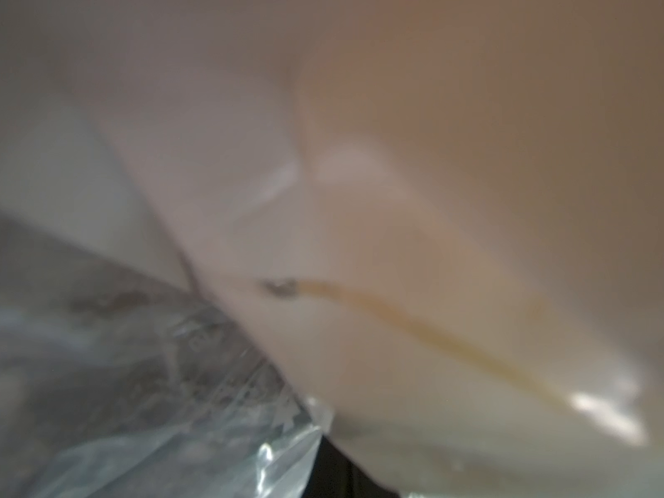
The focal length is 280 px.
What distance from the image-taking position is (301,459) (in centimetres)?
9.5

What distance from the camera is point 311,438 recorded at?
9.5cm

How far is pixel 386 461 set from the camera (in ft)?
0.30

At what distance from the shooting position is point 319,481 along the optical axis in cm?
6.0

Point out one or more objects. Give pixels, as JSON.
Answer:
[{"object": "pear", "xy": [472, 216]}]

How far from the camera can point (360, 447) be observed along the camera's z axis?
0.07 meters

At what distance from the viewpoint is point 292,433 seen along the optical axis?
0.309ft
